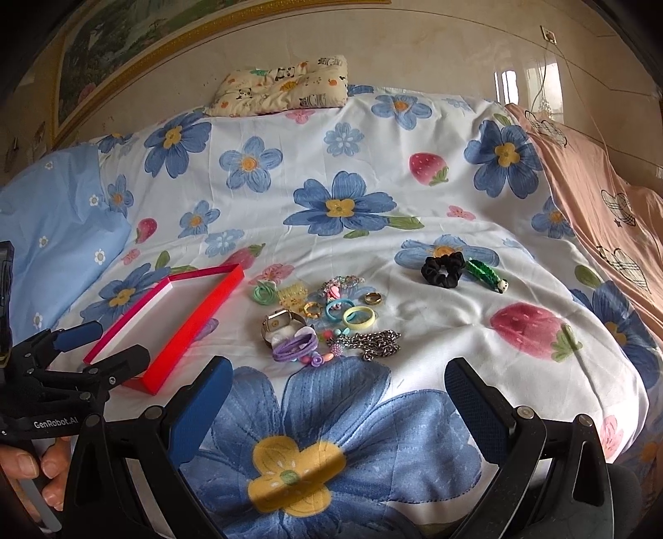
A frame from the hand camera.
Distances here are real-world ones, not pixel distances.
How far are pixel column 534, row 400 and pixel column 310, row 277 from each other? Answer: 13.8 in
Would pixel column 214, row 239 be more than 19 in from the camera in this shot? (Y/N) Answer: Y
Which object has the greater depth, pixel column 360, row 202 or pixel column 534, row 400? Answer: pixel column 360, row 202
